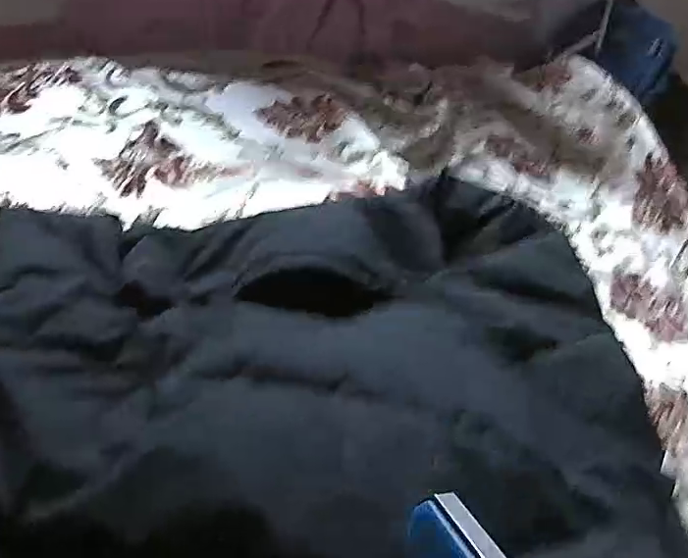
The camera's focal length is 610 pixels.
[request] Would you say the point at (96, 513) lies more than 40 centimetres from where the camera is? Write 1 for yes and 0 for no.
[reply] 0
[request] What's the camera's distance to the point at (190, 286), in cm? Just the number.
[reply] 39.3
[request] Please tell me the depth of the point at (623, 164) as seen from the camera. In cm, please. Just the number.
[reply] 104.1
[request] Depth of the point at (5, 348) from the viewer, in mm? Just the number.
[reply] 299
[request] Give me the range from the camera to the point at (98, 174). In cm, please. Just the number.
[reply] 62.0
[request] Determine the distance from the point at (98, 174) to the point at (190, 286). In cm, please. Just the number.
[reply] 30.6
